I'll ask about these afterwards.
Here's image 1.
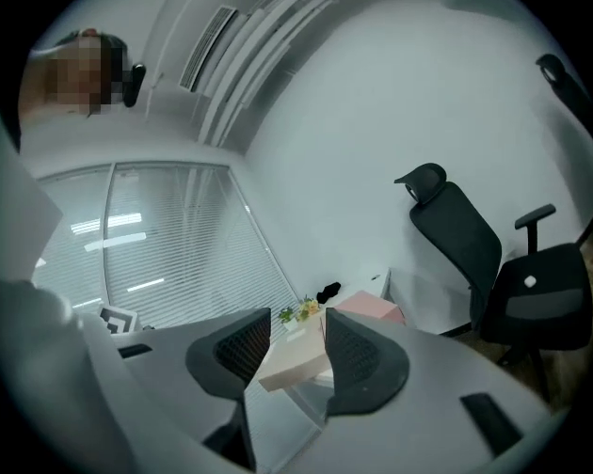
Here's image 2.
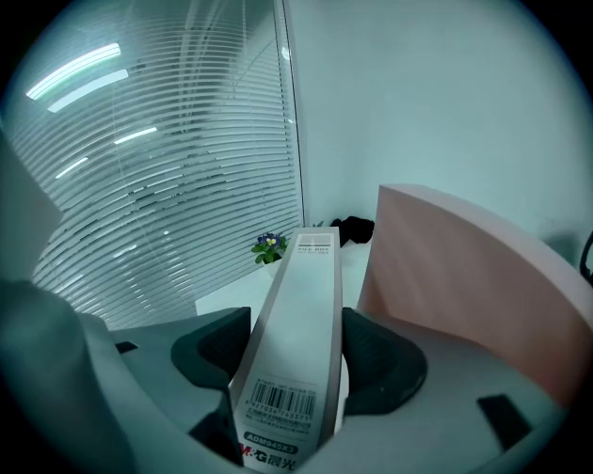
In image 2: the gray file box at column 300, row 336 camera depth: 7.4 centimetres
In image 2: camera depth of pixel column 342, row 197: 71.2 centimetres
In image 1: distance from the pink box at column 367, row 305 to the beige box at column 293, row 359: 30.9 centimetres
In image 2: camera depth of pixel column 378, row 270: 13.8 centimetres
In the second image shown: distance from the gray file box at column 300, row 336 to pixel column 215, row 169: 45.6 centimetres
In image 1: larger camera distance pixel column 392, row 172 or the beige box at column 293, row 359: pixel column 392, row 172
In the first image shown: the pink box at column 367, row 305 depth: 44.6 centimetres
